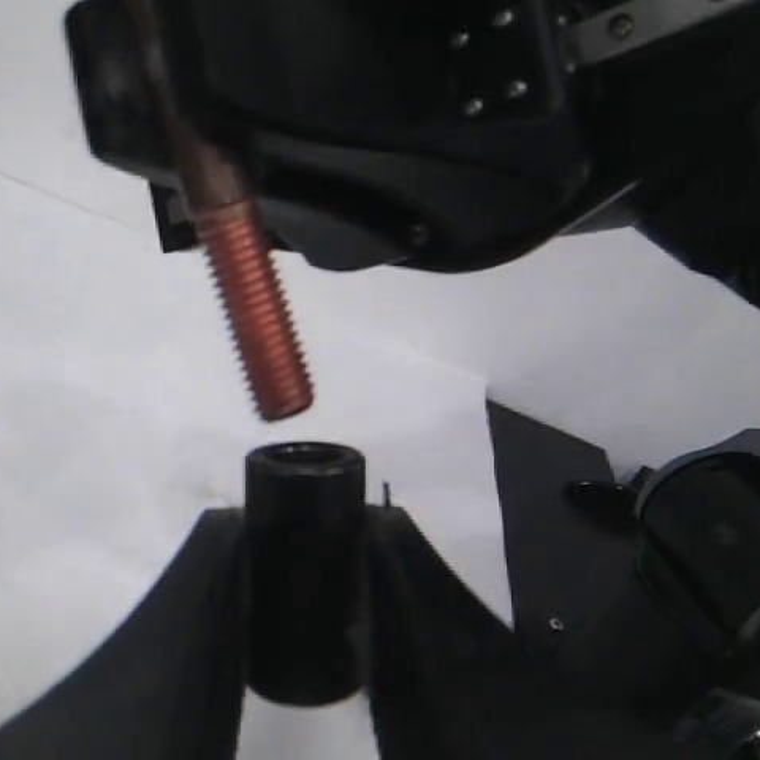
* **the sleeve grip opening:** 1.5 cm
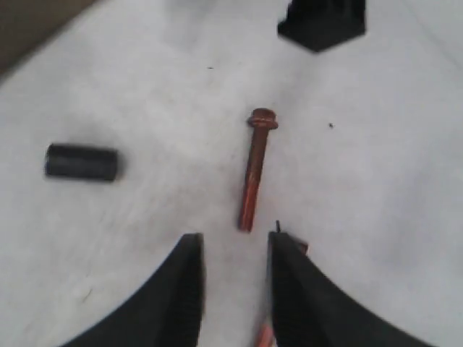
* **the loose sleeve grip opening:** 1.8 cm
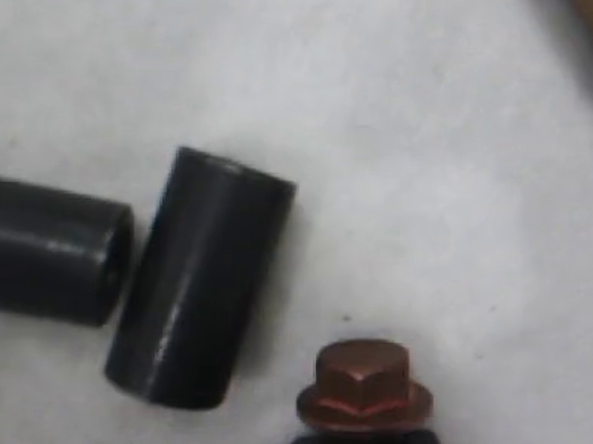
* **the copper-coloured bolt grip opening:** 1.7 cm
